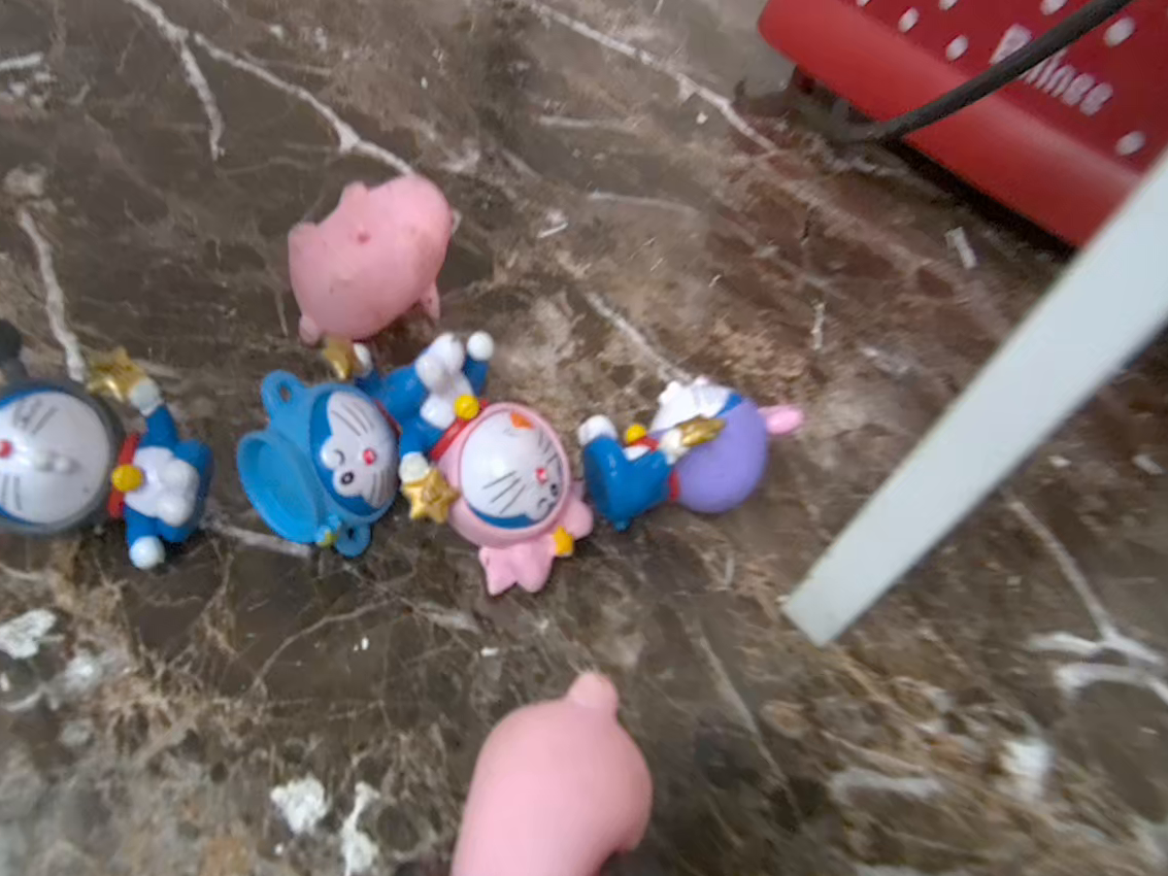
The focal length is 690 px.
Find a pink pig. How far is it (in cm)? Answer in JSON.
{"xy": [365, 262], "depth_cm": 17.5}
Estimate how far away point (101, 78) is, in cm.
25.4
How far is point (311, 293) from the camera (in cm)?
17.7
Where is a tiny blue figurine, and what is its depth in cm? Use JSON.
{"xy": [695, 460], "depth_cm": 15.4}
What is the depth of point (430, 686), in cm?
13.8
